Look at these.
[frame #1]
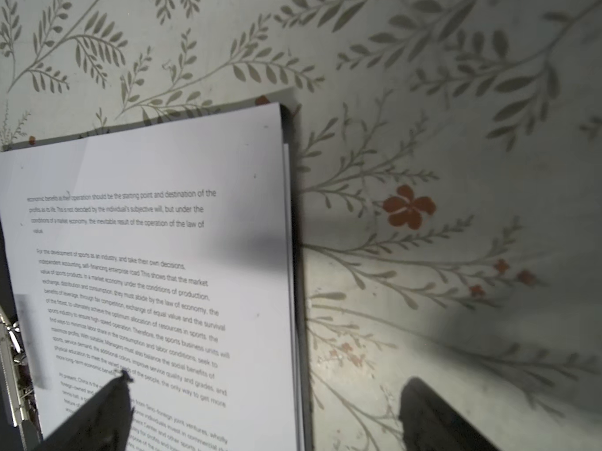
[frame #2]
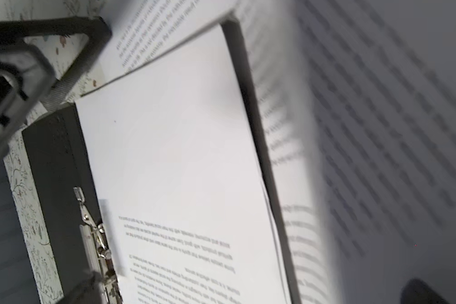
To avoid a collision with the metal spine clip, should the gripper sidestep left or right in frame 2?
right
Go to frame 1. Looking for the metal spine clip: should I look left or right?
left
